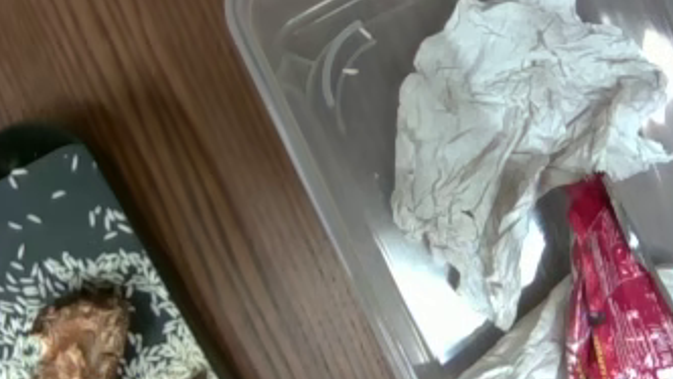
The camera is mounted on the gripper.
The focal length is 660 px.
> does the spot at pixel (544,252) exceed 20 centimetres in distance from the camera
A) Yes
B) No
A) Yes
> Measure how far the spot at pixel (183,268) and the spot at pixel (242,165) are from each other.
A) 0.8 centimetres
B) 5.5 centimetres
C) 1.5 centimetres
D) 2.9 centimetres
B) 5.5 centimetres
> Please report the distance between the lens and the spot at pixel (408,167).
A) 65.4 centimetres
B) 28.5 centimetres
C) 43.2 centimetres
B) 28.5 centimetres
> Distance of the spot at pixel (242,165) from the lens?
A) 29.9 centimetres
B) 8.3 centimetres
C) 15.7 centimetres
A) 29.9 centimetres
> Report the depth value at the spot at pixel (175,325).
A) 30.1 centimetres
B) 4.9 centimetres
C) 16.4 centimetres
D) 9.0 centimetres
A) 30.1 centimetres
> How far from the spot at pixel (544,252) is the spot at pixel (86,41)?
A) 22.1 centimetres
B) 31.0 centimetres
A) 22.1 centimetres
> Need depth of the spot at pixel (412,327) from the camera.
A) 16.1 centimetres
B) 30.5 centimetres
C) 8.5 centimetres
B) 30.5 centimetres
